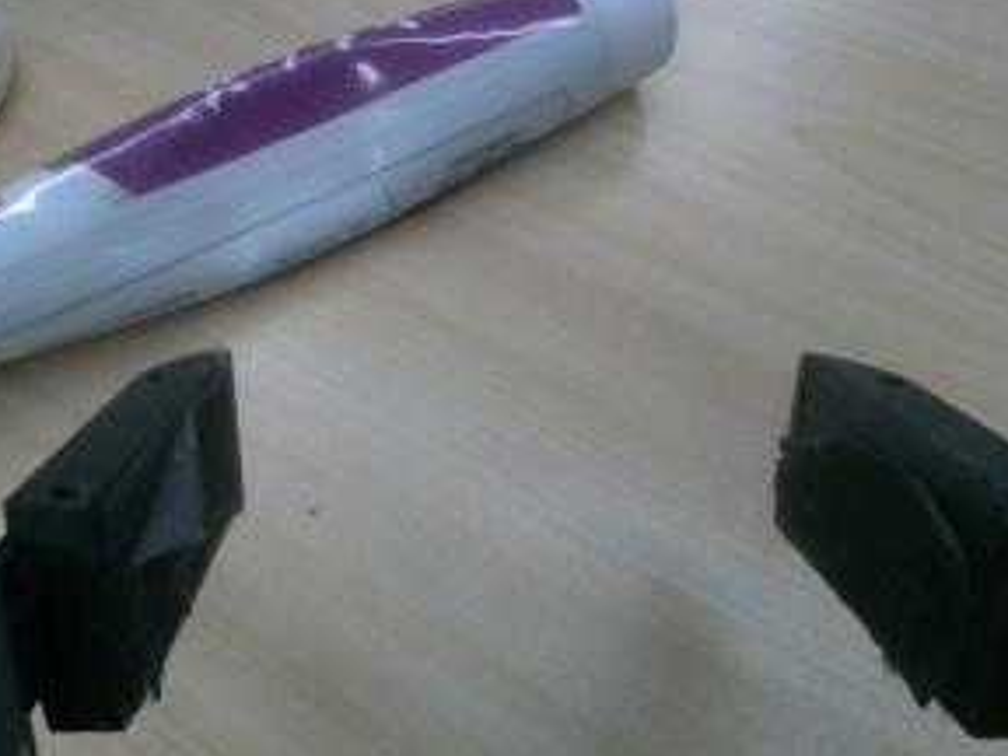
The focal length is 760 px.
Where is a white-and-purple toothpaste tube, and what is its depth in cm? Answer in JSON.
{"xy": [295, 155], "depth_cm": 14.8}
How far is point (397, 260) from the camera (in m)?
0.164
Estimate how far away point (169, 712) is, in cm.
12.1
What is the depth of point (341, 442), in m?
0.144
